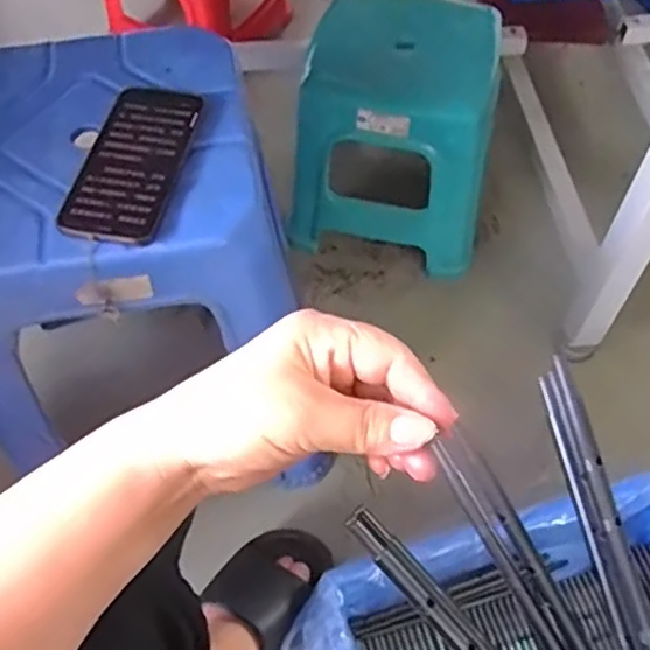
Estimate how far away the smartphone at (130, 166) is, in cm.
59.4
